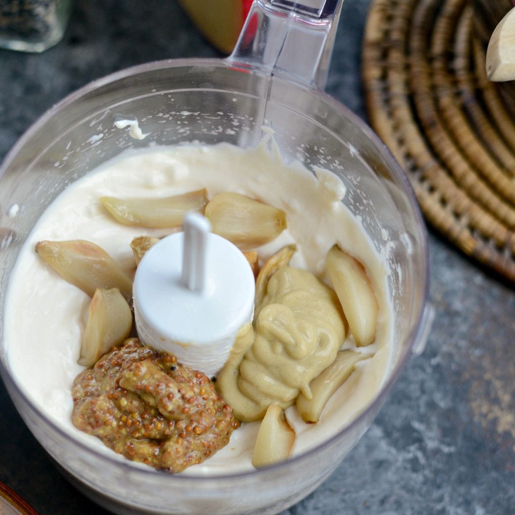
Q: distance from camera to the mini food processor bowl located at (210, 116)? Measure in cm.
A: 39.3 centimeters
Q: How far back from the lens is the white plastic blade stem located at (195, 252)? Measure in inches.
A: 13.0 inches
